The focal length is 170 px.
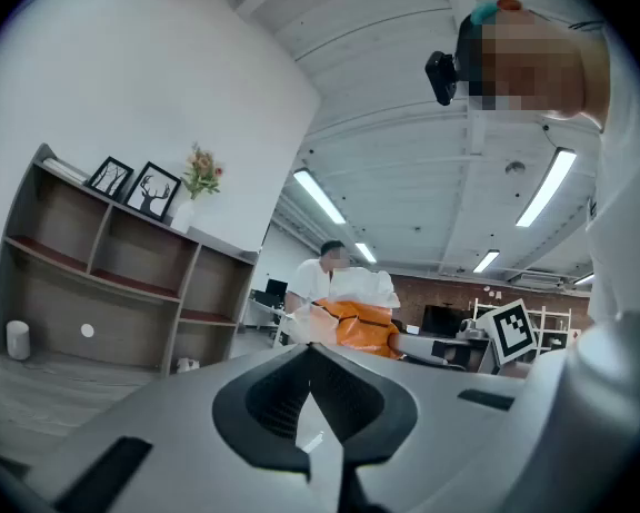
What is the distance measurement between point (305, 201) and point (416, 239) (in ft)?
8.40

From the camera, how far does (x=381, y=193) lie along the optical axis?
8.042 feet

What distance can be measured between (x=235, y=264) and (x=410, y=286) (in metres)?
5.13

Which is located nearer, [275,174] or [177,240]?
[177,240]

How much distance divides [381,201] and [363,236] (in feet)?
4.90

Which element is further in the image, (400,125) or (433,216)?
(433,216)

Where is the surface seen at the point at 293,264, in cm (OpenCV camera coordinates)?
(-79.6, 23.9, 505.4)

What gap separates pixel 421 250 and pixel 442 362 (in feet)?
14.62

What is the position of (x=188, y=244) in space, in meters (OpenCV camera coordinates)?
(-0.538, -0.051, 0.574)

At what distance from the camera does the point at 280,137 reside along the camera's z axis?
0.94 m

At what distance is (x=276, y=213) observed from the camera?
396.2cm

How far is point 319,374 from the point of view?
0.09 metres

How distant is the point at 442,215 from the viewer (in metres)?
2.46

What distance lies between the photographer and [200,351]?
620 millimetres

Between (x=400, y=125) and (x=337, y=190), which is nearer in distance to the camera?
(x=400, y=125)

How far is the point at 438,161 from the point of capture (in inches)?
63.34

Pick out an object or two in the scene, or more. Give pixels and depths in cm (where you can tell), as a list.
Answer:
- shelf (106, 292)
- pack (356, 324): 18.7 cm

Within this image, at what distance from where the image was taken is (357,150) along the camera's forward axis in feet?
6.03
